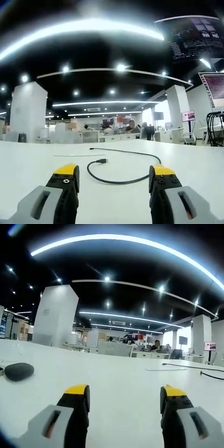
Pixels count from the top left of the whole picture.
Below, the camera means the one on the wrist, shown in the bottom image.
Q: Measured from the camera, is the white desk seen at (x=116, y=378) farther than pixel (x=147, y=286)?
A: Nope
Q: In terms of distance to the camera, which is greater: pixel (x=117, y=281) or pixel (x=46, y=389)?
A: Pixel (x=117, y=281)
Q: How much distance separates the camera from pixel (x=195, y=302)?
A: 2.41 metres
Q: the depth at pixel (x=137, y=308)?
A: 4.53 metres
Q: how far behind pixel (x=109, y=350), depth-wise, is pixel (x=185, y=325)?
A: 3.80 metres
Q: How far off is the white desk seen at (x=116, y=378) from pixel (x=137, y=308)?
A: 4.61 metres
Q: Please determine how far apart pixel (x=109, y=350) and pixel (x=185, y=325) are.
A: 6.14 metres
